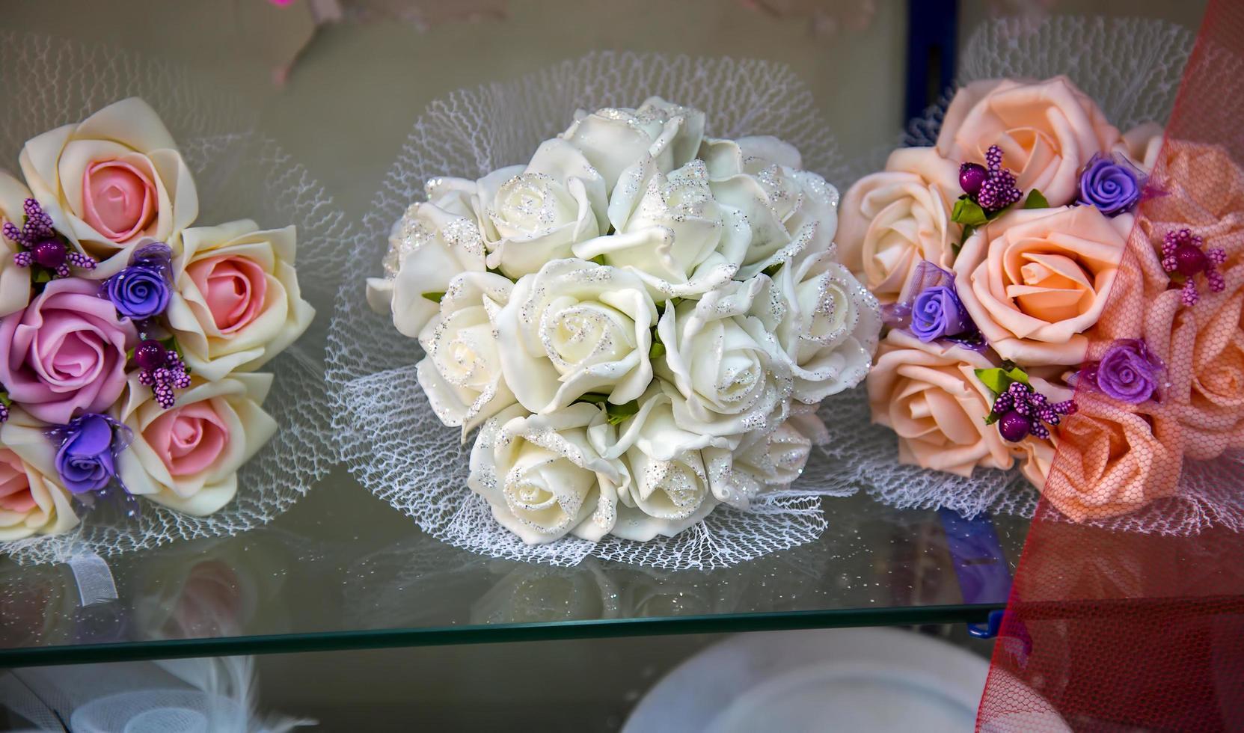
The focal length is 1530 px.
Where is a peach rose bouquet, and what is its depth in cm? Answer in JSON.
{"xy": [1052, 298], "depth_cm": 69.8}
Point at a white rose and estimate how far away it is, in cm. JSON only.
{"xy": [112, 182], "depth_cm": 70.8}
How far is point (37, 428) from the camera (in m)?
0.703
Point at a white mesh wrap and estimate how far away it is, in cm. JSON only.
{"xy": [482, 149], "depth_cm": 77.3}
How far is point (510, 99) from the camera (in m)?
0.779
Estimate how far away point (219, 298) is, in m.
0.721
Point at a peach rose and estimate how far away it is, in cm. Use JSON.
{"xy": [1029, 132], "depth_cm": 74.7}
